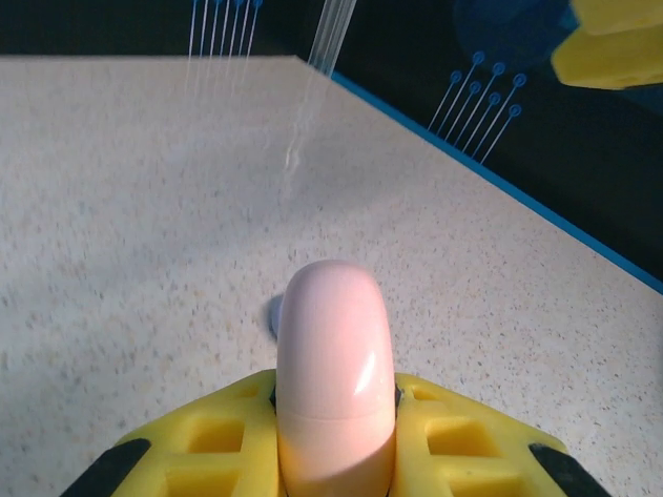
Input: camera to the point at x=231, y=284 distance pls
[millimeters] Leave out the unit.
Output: 302
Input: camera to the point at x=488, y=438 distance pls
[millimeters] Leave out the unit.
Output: 64
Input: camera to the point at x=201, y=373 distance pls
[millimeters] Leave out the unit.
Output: 243
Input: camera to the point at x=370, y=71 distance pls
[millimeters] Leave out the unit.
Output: 750
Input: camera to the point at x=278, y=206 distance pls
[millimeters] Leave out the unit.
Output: 392
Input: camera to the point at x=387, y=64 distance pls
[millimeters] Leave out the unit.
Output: 724
